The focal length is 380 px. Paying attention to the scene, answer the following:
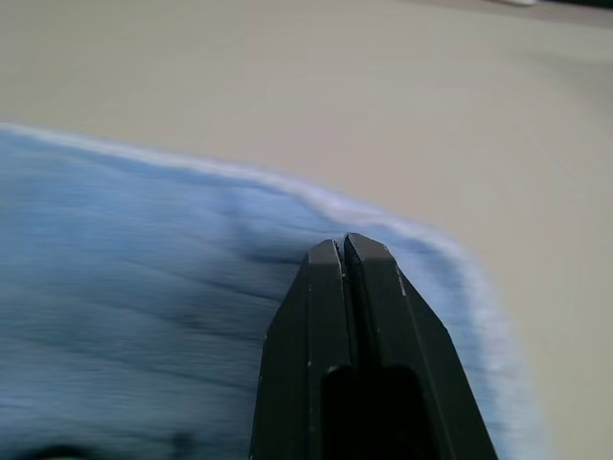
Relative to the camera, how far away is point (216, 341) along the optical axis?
82mm

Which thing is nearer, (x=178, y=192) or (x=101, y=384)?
(x=101, y=384)

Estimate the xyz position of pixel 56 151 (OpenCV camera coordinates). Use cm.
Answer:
(-8.0, -2.5, 12.1)

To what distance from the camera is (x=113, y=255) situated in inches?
3.83

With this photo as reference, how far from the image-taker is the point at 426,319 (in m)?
0.065

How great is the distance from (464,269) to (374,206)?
0.109ft

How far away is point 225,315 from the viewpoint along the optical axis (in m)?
0.088

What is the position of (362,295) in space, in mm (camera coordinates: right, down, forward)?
(11, 12, 69)

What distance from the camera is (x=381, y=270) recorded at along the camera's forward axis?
0.238 ft

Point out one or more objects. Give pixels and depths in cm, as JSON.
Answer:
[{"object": "towel", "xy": [144, 287], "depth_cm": 9.2}]

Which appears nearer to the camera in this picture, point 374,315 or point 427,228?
point 374,315

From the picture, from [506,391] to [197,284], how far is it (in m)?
0.074

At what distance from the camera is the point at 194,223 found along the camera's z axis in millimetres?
108

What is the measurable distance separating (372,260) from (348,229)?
0.035 meters

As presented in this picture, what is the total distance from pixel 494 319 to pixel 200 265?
76mm

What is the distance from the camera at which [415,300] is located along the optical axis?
0.068 metres

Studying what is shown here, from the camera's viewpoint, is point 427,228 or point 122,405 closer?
point 122,405

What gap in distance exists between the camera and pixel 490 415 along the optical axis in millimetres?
78
